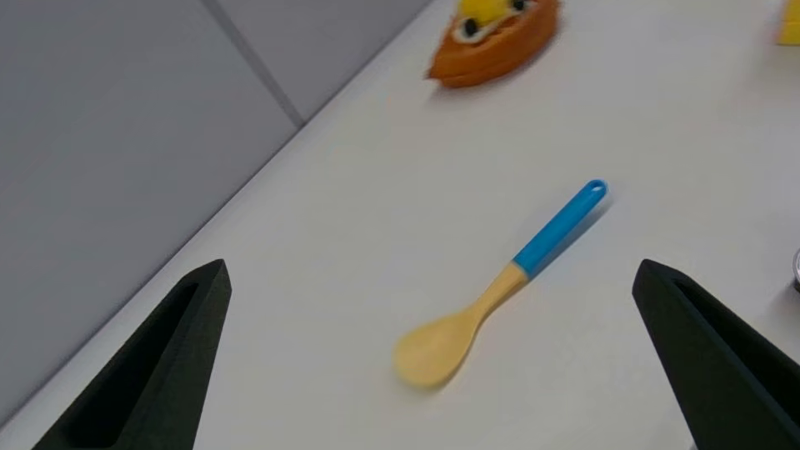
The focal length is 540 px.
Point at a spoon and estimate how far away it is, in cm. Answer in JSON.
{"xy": [494, 286], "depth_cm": 35.5}
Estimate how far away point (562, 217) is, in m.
0.35
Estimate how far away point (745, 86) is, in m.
0.36
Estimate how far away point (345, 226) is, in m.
0.43
